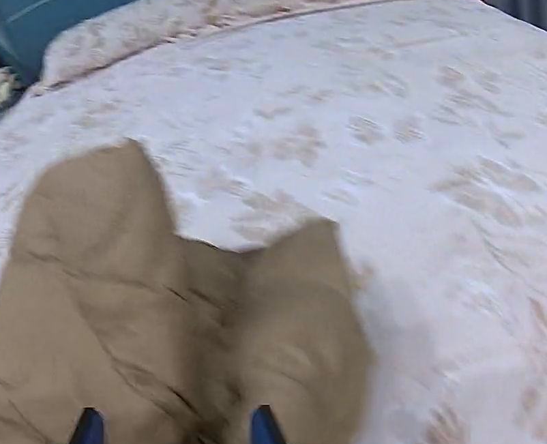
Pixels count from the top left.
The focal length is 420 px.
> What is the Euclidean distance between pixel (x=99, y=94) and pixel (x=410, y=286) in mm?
1002 mm
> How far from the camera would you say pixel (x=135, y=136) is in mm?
754 mm
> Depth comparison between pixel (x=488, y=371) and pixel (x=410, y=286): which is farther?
Pixel (x=410, y=286)
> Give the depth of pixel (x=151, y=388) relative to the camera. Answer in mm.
179 mm
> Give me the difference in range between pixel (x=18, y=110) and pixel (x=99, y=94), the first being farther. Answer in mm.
221 mm
